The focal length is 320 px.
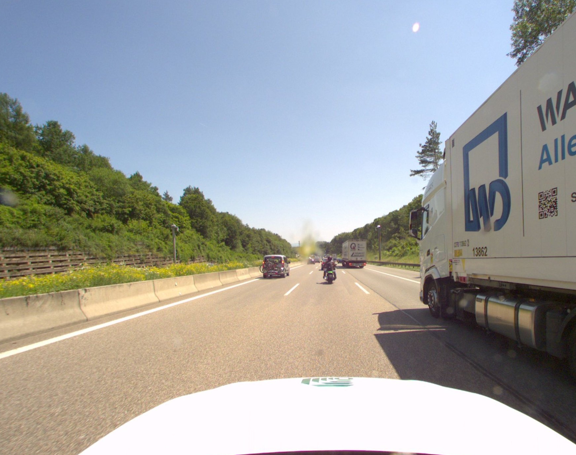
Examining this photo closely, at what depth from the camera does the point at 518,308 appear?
402 centimetres

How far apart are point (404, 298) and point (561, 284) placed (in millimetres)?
8120

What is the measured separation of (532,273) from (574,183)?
1.18 m

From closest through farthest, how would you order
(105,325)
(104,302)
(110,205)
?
(105,325) → (104,302) → (110,205)

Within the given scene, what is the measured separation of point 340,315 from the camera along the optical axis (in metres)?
8.25

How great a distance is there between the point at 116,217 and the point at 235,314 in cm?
5574

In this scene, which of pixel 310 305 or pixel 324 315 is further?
pixel 310 305

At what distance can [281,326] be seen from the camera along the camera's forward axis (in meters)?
7.24

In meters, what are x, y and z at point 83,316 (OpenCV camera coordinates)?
(-5.13, 2.27, 8.58)

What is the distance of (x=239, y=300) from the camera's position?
39.4ft

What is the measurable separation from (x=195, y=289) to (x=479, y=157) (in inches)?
521

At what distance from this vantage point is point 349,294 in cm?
1307

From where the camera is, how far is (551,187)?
336 centimetres

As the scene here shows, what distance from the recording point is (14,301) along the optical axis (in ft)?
23.1

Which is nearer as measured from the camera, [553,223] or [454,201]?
[553,223]

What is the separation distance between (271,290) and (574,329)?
44.0 ft

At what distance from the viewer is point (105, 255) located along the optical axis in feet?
148

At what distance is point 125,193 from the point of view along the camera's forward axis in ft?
198

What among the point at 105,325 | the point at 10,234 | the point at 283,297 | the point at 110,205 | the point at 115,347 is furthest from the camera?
the point at 110,205

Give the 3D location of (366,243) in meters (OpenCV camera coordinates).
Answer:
(11.13, 2.26, 43.41)

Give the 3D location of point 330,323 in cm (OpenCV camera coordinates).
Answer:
(102, 221, 721)

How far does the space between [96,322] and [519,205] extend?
9.57 metres

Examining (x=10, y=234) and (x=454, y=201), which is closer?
(x=454, y=201)
